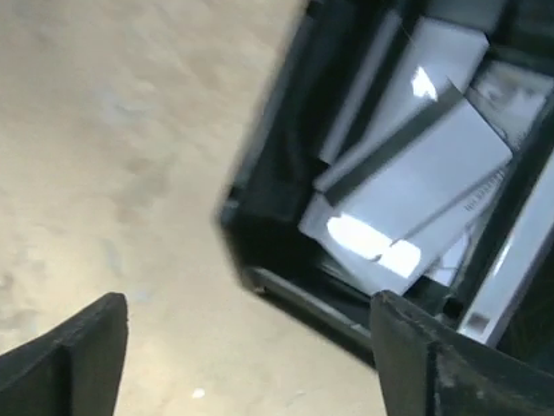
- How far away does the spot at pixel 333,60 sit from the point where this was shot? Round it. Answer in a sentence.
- From where the picture was taken, the spot at pixel 333,60 is about 10 in away.
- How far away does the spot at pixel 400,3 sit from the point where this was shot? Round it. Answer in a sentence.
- From where the picture was taken, the spot at pixel 400,3 is about 11 in away.
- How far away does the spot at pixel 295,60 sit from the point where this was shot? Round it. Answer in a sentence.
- From where the picture was taken, the spot at pixel 295,60 is about 9 in away.
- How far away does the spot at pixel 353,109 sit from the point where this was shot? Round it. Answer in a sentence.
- From where the picture was taken, the spot at pixel 353,109 is about 11 in away.
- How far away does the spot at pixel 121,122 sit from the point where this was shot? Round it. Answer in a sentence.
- From where the picture was taken, the spot at pixel 121,122 is about 16 in away.
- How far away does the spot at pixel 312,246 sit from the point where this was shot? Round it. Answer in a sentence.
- From where the picture was taken, the spot at pixel 312,246 is about 12 in away.
